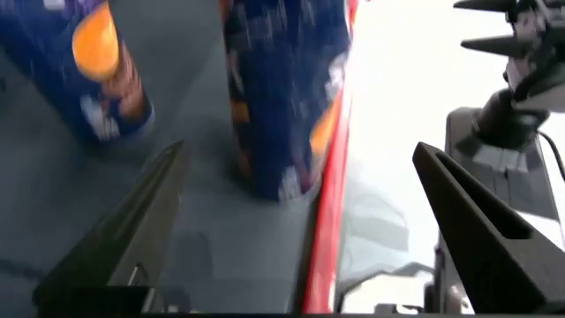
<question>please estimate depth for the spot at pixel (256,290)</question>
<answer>18.2 cm.</answer>
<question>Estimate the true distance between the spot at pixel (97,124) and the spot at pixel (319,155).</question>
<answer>17.2 cm.</answer>
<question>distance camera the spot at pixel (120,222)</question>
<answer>8.1 cm.</answer>
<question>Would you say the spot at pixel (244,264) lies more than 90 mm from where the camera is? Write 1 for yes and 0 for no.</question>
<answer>1</answer>
